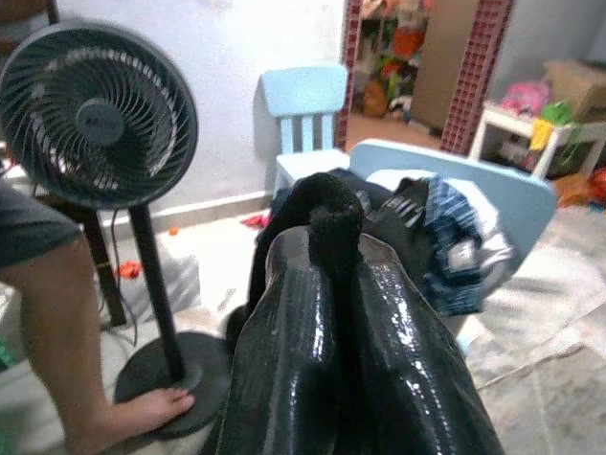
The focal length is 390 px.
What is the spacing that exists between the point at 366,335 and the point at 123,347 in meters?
1.21

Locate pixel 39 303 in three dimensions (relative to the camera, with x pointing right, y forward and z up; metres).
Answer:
(-0.436, 0.647, -0.125)

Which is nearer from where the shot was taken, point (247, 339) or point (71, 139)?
point (247, 339)

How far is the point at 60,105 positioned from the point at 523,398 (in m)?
1.20

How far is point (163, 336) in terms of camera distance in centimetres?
89.1

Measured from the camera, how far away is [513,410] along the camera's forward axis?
0.98m

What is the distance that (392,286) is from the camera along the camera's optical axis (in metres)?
0.07

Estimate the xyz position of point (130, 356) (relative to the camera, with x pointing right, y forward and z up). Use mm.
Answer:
(-453, 1025, -340)

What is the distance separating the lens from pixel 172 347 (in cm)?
91.4

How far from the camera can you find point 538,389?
1.04 m

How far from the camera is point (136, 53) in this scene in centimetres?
52.5

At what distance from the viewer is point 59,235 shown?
64.0 cm

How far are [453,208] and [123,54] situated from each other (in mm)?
477

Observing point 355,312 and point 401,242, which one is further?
point 401,242

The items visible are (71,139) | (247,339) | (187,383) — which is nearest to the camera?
(247,339)

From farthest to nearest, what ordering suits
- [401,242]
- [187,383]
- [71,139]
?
1. [187,383]
2. [71,139]
3. [401,242]

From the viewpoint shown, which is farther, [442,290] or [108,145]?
[108,145]

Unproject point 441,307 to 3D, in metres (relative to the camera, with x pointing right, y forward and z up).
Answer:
(0.156, 0.435, -0.090)

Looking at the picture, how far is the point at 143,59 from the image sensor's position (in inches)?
20.83

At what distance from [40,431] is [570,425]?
1.25 metres

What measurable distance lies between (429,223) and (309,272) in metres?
0.42

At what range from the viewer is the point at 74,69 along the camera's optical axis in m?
0.52

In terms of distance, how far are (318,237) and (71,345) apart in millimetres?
781
